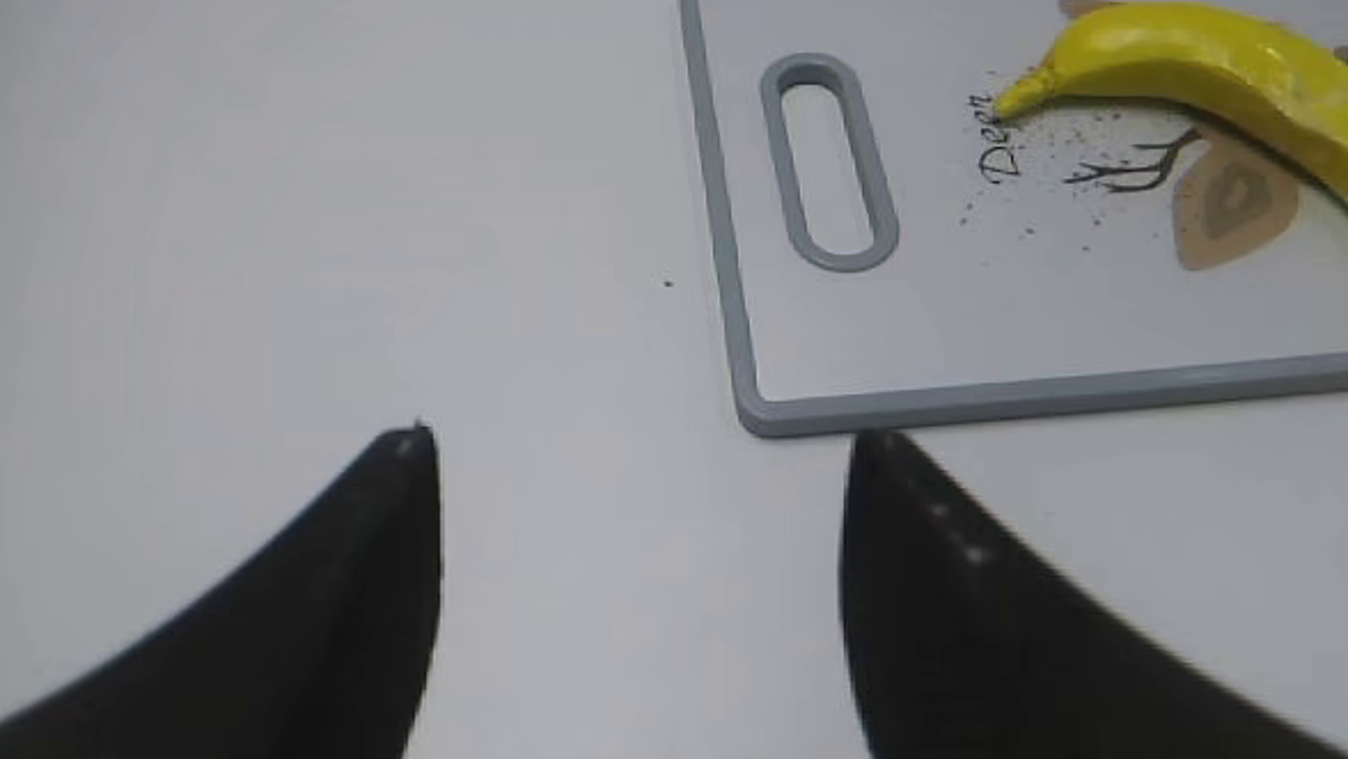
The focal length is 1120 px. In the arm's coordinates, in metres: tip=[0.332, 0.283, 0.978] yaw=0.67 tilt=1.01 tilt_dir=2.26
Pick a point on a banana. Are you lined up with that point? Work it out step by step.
Banana: at (1227, 65)
Going straight down, the gripper lands: below the picture
Gap right in the picture ≈ 0.210 m
Gap up in the picture ≈ 0.251 m
Picture right, in the arm's axes = (cos(yaw), sin(yaw)) = (cos(0.67), sin(0.67)) = (0.784, 0.621)
Picture up, in the arm's axes = (-sin(yaw), cos(yaw)) = (-0.621, 0.784)
Move = gap right * picture right + gap up * picture up = 0.210 * (0.784, 0.621) + 0.251 * (-0.621, 0.784) = (0.009, 0.327) m
Target = tip + move = (0.332, 0.283) + (0.009, 0.327) = (0.341, 0.610) m
Distance to move = sqrt(0.009^2 + 0.327^2) = 0.327 m
Lined up (within 0.02 m)? 0.327 >= 0.02, so no
